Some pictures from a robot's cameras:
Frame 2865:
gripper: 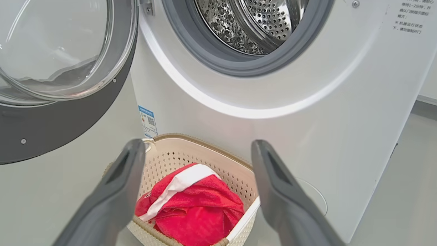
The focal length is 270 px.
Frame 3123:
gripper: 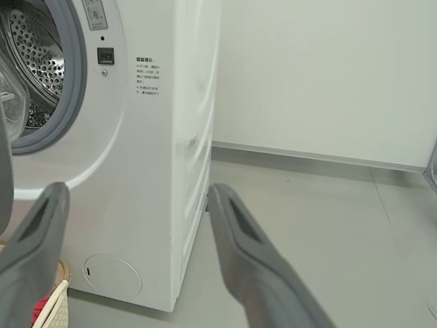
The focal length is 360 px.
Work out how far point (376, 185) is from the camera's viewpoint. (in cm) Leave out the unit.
110.4
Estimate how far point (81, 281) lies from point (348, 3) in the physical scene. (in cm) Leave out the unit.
82.4
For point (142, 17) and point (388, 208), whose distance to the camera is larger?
point (388, 208)
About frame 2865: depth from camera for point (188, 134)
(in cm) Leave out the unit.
62.9
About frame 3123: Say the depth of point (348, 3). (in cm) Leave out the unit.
90.1
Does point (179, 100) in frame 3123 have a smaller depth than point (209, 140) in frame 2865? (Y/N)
Y
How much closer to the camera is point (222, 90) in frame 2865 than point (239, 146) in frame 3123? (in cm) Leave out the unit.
55.0
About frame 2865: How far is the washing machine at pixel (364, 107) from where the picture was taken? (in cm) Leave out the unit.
39.3
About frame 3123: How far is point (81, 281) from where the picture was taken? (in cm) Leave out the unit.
58.8
